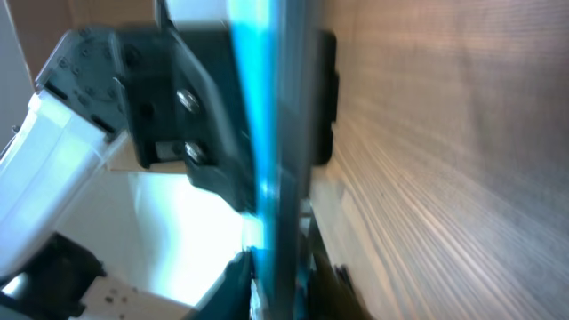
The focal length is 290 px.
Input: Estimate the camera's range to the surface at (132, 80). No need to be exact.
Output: approx. 12 centimetres
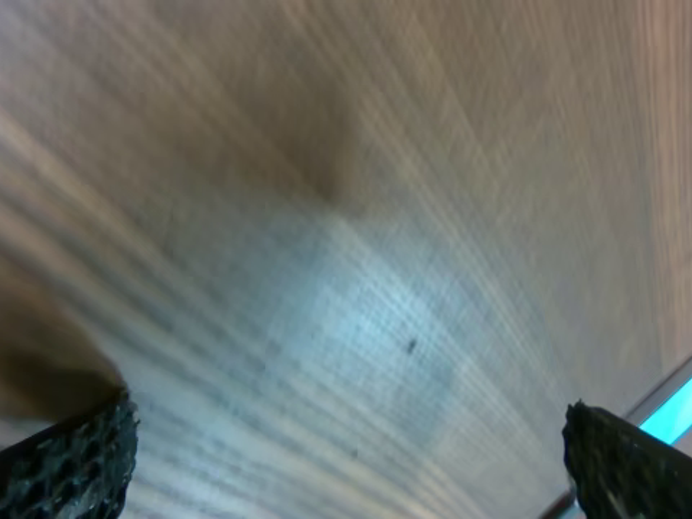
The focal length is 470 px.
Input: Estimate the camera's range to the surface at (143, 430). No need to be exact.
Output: approx. 10 centimetres
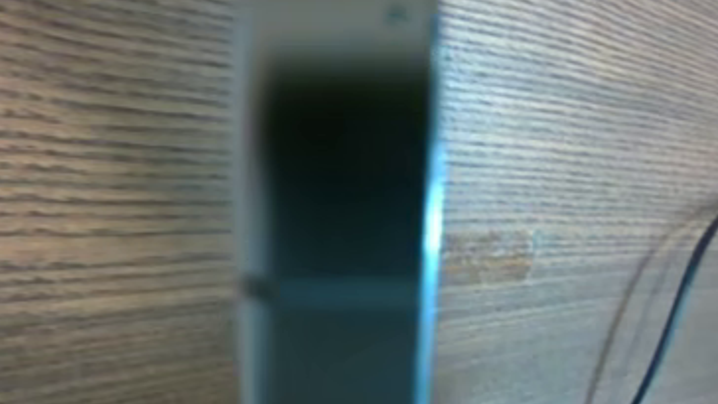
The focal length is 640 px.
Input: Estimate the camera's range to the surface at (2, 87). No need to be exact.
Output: approx. 10 centimetres
